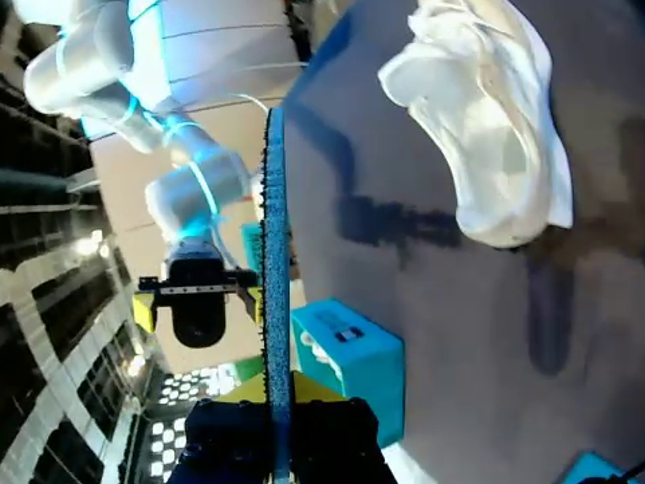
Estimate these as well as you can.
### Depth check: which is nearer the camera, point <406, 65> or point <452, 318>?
Point <406, 65>.

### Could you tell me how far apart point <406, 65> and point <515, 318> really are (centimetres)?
28.7 cm.

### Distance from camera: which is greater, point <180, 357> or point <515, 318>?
Point <180, 357>.

